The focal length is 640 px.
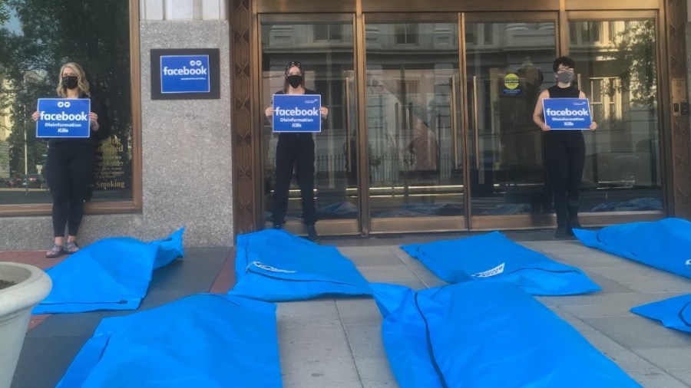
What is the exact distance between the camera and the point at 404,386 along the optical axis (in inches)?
107

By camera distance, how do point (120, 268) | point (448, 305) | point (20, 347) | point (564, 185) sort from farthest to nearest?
point (564, 185) > point (120, 268) > point (448, 305) > point (20, 347)

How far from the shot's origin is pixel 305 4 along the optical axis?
7438mm

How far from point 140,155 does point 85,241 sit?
1076mm

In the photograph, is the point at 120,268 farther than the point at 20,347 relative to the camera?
Yes

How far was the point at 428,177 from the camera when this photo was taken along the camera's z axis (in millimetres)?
7801

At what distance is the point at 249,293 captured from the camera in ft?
14.1

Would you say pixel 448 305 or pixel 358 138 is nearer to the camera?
pixel 448 305

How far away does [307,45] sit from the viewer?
7598 millimetres

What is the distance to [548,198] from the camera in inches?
310

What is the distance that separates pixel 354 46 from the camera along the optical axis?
7.54 m

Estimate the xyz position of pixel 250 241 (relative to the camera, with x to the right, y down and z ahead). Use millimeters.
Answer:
(-850, 423, 5719)

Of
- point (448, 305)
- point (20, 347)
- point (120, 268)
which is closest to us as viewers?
point (20, 347)

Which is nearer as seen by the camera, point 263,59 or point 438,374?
point 438,374

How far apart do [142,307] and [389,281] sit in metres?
1.85

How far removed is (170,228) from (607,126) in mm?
5408

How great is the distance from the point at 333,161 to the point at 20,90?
3562mm

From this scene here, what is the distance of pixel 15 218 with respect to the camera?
6.73 m

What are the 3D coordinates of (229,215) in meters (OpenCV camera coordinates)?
(-1.24, 0.24, 6.85)

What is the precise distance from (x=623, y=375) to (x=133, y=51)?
606 cm

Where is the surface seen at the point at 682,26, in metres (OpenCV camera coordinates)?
(4.03, -2.01, 7.64)

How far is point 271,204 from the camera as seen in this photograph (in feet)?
24.5

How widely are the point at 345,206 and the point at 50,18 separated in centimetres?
392
